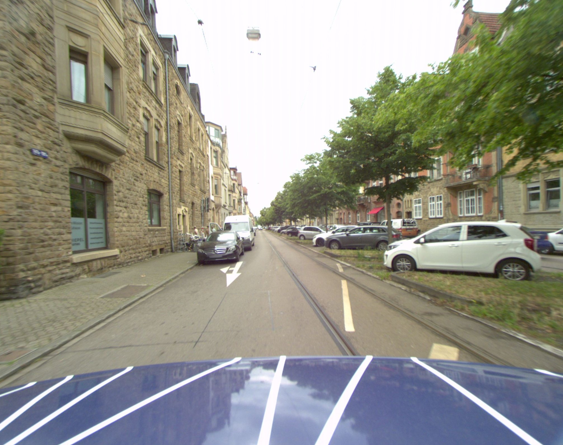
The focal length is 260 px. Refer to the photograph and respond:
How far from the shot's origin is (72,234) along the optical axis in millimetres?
7826

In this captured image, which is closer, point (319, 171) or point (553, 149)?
point (553, 149)

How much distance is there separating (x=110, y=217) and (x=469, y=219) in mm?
23526

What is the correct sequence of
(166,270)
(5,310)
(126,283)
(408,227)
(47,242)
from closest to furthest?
(5,310)
(47,242)
(126,283)
(166,270)
(408,227)

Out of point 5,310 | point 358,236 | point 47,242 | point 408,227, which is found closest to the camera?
point 5,310

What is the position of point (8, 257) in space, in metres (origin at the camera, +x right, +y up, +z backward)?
(-5.90, -0.77, -5.54)

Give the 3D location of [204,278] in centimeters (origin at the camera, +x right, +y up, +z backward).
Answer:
(-266, -194, -885)

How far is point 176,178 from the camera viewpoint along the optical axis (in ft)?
54.2

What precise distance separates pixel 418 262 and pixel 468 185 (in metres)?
17.1

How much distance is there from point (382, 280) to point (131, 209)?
10.1 m

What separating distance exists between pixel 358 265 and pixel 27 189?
9953 millimetres

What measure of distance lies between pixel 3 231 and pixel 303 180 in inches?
644

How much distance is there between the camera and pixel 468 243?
21.4 feet

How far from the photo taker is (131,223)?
1081 cm

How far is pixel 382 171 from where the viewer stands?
10.8 metres

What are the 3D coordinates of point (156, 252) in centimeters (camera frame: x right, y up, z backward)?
(-651, -158, -1331)

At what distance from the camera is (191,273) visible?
10.1 meters

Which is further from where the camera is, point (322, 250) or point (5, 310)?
point (322, 250)

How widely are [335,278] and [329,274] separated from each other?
0.45 meters

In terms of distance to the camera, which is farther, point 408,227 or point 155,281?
point 408,227

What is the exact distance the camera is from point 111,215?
944 centimetres

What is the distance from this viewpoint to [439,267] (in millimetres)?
6781

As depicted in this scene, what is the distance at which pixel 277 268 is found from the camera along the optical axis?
1010 centimetres
